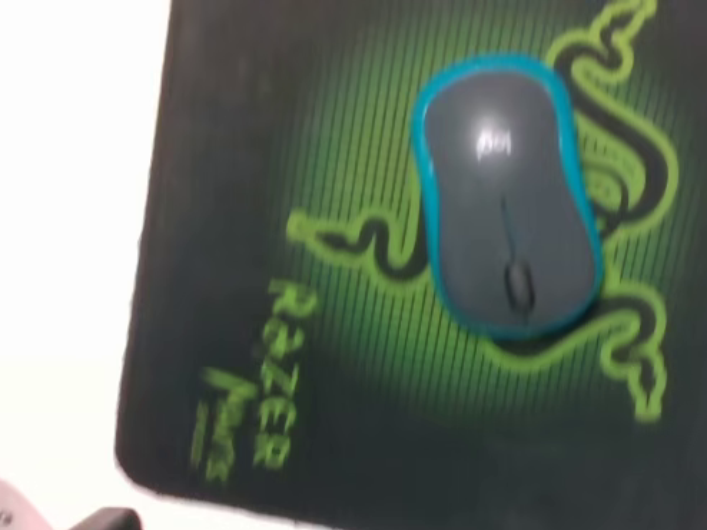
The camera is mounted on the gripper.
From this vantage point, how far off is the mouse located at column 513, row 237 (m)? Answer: Roughly 0.28 meters
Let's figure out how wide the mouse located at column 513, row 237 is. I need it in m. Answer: Roughly 0.05 meters
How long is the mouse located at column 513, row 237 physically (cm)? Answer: Roughly 9 centimeters
